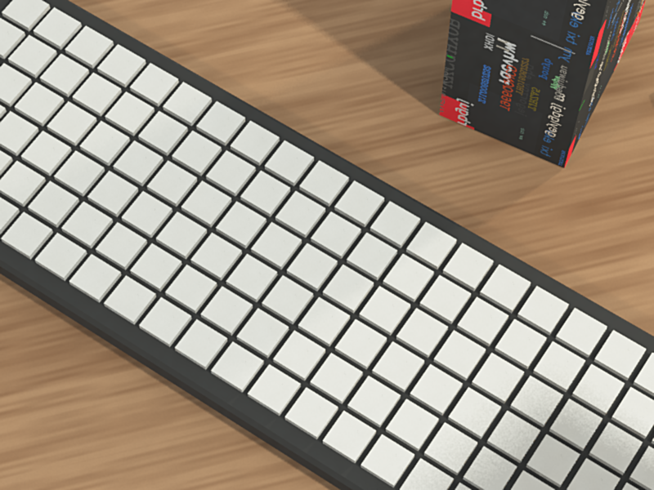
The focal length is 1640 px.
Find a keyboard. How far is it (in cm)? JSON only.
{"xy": [299, 281], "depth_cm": 71.8}
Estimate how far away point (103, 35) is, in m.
0.777
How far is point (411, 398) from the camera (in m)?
0.693
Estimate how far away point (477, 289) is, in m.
0.716
